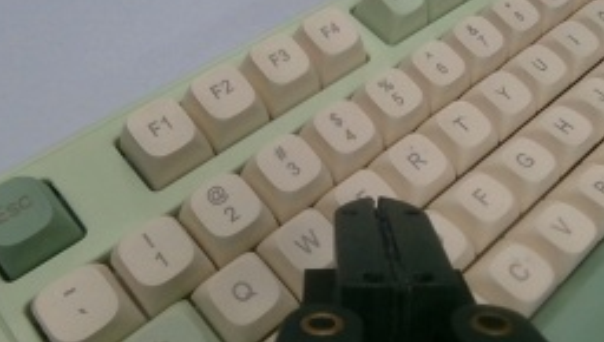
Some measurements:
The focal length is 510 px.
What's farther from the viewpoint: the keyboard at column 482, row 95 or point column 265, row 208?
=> The keyboard at column 482, row 95 is more distant.
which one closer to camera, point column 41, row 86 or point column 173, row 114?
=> It's point column 173, row 114.
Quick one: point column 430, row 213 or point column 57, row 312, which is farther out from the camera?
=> Looks like point column 430, row 213.
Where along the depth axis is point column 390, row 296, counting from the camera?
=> Estimated at 7.3cm.
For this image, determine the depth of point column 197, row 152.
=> I'd estimate 13.2cm.
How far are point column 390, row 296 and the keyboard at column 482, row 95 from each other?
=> About 9.4cm.
